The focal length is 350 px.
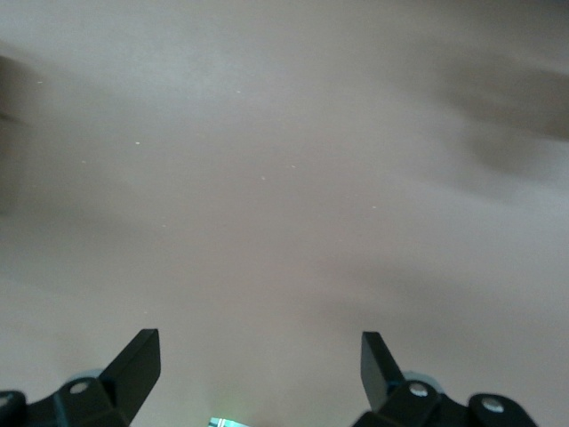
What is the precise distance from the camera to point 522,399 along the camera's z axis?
0.627 metres

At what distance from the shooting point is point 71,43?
552 mm

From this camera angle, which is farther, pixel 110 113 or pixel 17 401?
pixel 110 113

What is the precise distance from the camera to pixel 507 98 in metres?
0.529

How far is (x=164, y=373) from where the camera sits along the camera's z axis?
66.0 cm

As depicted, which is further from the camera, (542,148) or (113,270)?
(113,270)

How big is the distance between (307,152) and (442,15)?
286 mm

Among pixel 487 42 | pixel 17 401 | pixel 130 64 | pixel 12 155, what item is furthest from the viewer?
pixel 12 155

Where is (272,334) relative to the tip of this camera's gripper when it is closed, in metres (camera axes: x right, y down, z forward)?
(-0.015, 0.159, 0.466)

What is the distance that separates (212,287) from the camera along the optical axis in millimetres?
620

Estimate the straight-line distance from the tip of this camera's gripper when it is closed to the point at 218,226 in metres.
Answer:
0.449

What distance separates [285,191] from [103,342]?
17.99 inches

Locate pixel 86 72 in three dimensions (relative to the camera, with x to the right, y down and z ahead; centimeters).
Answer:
(-32.9, -23.4, 56.0)

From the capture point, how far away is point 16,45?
1.832 feet

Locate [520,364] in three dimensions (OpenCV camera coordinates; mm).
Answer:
(422, 270, 615)

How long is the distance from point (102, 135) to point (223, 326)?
0.396 m

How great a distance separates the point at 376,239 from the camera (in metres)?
0.586

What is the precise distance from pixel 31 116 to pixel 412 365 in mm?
800

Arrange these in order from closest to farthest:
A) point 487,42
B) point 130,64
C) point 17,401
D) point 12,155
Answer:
point 17,401 → point 487,42 → point 130,64 → point 12,155

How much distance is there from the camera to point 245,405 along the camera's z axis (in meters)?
0.663

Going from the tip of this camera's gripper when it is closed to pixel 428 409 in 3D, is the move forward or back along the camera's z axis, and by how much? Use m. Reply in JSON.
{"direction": "back", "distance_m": 0.068}

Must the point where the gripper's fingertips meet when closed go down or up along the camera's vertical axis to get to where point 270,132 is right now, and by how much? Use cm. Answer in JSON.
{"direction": "up", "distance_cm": 19.5}

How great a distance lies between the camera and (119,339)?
2.140 ft

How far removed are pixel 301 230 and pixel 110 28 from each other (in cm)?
44.9

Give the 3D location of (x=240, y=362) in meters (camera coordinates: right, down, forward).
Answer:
(-0.087, 0.278, 0.646)

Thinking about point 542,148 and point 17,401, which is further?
point 542,148

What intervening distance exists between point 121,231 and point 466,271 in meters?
0.607
